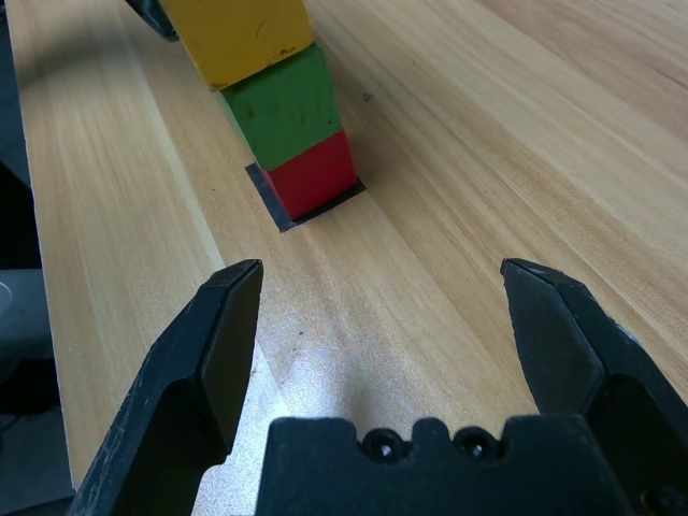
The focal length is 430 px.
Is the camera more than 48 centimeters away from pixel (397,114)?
Nope.
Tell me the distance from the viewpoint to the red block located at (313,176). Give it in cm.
Around 19.5 centimeters.
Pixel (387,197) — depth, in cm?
Around 21.0 centimeters.
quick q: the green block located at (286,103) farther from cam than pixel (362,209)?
Nope.
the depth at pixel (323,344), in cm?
Around 17.8 centimeters.
